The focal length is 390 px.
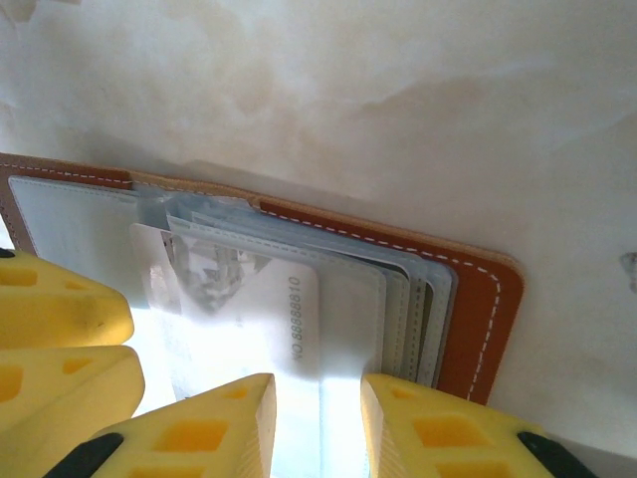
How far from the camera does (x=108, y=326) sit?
0.363ft

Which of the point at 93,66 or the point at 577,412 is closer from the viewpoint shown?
the point at 577,412

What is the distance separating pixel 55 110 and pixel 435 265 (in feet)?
0.411

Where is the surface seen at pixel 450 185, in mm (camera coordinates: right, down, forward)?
(24, -10, 71)

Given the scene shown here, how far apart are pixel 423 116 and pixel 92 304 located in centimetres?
9.7

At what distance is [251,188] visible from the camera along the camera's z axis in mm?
96

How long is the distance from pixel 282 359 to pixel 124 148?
0.248 ft

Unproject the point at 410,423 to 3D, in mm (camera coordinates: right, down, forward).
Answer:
(16, 31, 67)

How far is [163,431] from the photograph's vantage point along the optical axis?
6.5cm

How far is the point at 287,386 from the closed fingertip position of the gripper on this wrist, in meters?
0.014

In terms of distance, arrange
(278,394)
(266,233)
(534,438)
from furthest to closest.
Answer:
(278,394), (266,233), (534,438)

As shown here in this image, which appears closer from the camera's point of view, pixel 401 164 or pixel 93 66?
pixel 401 164

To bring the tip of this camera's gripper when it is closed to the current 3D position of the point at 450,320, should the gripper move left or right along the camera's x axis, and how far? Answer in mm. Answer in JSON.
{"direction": "right", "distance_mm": 25}

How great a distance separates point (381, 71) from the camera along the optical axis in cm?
6.8

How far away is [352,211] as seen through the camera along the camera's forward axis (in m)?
0.084

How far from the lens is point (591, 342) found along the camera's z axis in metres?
0.070

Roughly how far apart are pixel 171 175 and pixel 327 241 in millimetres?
53

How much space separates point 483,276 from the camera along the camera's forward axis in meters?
0.071

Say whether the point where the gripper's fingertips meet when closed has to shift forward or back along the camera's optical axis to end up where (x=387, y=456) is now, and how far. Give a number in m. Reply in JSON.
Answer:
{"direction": "back", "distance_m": 0.026}

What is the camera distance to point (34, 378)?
7.5 cm

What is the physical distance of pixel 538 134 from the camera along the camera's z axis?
0.197 feet

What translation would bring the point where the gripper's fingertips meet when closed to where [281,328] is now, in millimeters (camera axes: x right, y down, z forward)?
(-10, -15, 1)

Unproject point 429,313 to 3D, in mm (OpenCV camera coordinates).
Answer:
(22, 14, 77)

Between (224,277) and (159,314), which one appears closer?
(224,277)

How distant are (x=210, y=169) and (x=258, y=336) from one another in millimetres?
44

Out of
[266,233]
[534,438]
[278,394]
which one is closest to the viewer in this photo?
[534,438]

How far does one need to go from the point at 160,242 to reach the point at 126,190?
19 mm
